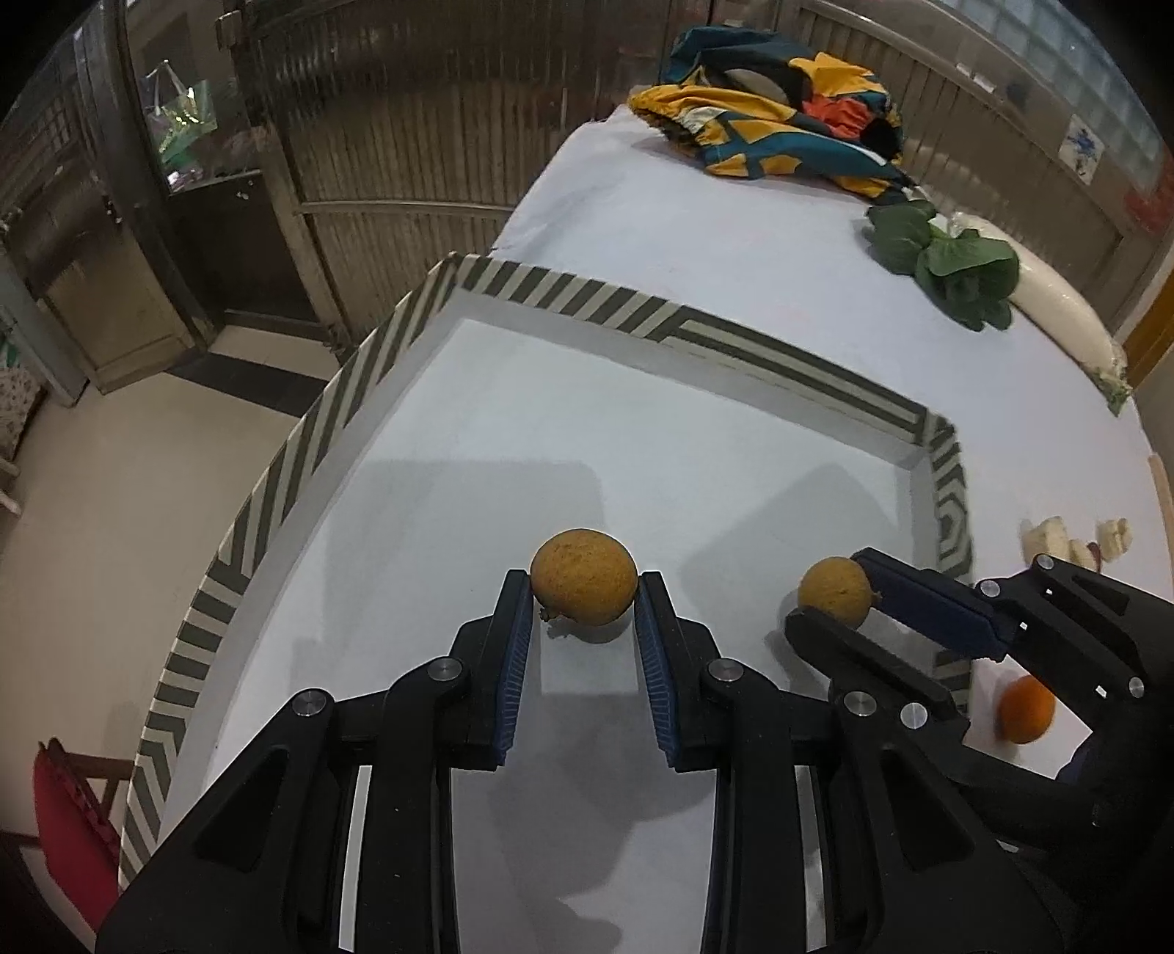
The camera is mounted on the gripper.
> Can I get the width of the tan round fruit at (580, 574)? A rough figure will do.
roughly 0.03 m
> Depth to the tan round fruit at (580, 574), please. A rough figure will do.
roughly 0.11 m
